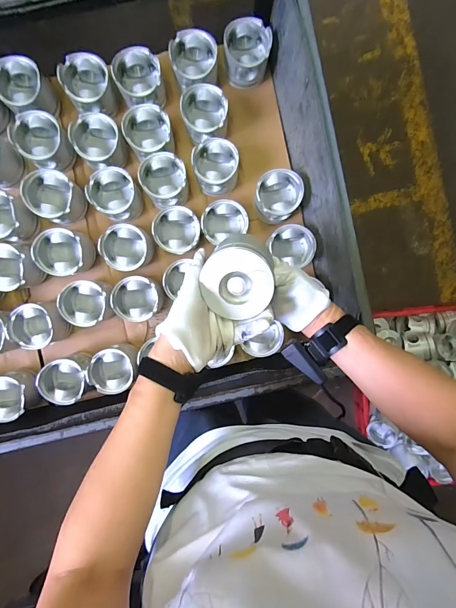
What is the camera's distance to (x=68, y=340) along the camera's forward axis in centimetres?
73.2

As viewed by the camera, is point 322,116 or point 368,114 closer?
point 322,116

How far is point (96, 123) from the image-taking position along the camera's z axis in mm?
652

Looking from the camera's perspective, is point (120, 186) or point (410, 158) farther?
point (410, 158)

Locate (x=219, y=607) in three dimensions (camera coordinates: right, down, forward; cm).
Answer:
(-0.5, 17.4, 18.7)

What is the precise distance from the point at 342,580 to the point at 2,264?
0.78 m

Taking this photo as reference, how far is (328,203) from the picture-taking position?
603 millimetres

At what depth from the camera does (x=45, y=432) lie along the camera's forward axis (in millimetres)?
569

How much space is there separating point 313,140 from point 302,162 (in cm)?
7.1

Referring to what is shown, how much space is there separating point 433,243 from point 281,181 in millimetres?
923

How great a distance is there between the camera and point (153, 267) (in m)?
0.74

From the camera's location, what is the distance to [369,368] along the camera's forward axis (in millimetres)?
399

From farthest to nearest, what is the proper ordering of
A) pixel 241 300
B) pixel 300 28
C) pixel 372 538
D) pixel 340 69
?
1. pixel 340 69
2. pixel 300 28
3. pixel 241 300
4. pixel 372 538

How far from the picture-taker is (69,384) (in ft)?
2.28

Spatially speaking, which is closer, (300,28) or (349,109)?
(300,28)

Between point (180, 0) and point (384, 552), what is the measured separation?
1.58m

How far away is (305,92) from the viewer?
0.59m

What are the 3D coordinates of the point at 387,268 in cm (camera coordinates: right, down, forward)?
(61.3, -13.8, 125.6)

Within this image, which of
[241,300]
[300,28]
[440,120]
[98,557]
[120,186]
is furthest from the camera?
[440,120]

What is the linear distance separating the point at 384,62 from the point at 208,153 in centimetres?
102.3

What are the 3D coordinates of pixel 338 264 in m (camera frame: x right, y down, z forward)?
(0.206, -0.074, 0.614)

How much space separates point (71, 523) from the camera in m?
0.30

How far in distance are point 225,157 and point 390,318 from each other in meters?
0.86
